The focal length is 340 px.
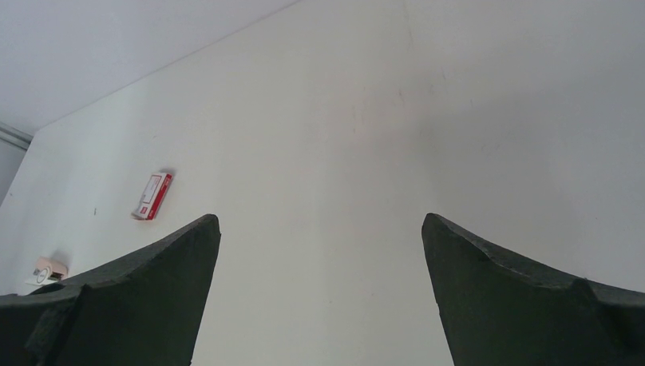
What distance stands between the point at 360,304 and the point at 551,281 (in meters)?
0.237

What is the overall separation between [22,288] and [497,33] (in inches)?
30.05

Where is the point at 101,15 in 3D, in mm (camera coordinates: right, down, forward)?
(-369, -280, 569)

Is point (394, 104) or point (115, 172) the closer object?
point (394, 104)

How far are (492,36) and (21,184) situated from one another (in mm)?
909

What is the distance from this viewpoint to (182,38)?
2.008 feet

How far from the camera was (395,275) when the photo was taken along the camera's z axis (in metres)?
0.295

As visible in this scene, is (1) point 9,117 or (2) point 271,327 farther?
(1) point 9,117

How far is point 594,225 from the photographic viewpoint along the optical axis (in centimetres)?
24.7

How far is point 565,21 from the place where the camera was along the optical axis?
1.075 feet

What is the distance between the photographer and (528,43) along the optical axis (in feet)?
1.097

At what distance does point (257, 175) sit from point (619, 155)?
0.348m

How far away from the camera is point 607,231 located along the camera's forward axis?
0.793 feet

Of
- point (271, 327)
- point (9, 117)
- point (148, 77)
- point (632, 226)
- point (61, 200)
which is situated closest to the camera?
point (632, 226)

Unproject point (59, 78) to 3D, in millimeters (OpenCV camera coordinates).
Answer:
(-528, -209, 683)

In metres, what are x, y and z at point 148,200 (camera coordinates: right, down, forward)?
(-0.240, 0.025, 0.473)

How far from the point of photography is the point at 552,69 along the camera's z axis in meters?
0.312

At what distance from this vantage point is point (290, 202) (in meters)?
0.380

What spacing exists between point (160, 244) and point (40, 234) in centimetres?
66.2

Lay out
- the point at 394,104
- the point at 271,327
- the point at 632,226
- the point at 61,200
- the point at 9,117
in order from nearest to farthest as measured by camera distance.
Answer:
1. the point at 632,226
2. the point at 271,327
3. the point at 394,104
4. the point at 61,200
5. the point at 9,117

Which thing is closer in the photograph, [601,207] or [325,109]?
[601,207]

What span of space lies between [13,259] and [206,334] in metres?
0.486

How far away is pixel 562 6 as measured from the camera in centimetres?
33.5
